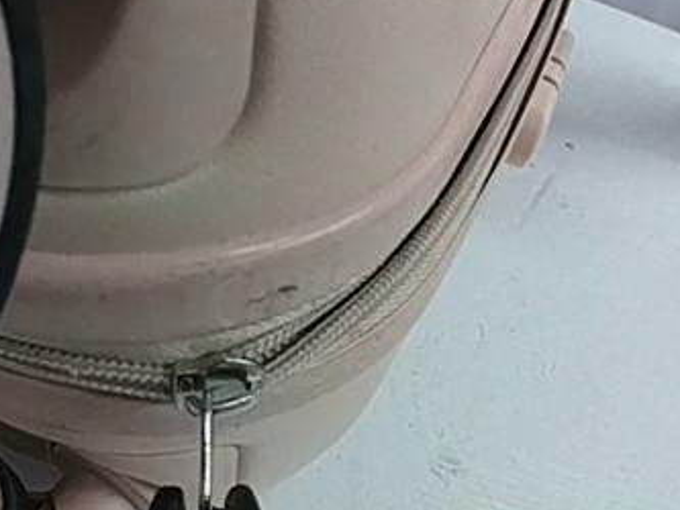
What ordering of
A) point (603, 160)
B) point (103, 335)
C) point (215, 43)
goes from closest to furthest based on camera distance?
1. point (215, 43)
2. point (103, 335)
3. point (603, 160)

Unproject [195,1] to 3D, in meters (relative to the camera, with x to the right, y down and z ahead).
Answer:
(-0.014, -0.025, 0.065)

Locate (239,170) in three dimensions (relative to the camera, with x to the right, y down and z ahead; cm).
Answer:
(-1.2, -1.0, 8.5)

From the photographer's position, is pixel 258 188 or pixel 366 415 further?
pixel 366 415

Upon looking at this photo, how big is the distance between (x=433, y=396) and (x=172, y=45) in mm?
206

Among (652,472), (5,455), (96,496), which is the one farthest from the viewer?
(652,472)

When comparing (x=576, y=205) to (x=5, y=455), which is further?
(x=576, y=205)

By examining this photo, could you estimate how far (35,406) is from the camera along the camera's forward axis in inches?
4.56

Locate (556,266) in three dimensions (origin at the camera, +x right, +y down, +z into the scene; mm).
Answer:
(99, 7, 310)

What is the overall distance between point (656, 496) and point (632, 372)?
2.21 inches

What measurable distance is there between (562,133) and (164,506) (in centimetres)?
34.7

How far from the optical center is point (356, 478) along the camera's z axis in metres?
0.226

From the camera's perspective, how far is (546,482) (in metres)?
0.235

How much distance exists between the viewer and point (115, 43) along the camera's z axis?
0.064 m

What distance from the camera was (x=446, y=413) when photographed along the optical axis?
0.248 meters

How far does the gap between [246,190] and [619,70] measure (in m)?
0.432

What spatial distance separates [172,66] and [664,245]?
0.320 metres

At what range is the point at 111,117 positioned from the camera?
0.232 ft

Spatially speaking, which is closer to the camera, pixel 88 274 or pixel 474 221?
pixel 88 274

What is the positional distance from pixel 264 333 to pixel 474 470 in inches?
6.06

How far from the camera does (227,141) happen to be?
8.1 cm

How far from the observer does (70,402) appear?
113 mm

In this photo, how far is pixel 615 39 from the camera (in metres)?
0.482
